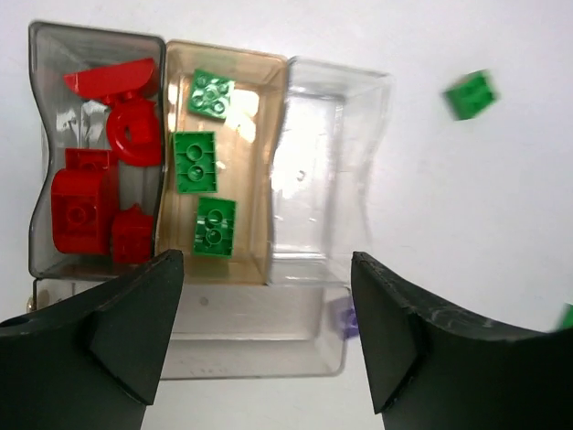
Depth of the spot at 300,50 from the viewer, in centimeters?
30.8

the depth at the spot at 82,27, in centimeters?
21.4

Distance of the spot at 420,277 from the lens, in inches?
14.4

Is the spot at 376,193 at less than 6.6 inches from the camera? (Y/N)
N

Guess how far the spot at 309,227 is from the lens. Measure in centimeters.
33.2

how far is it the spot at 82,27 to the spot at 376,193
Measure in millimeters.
263

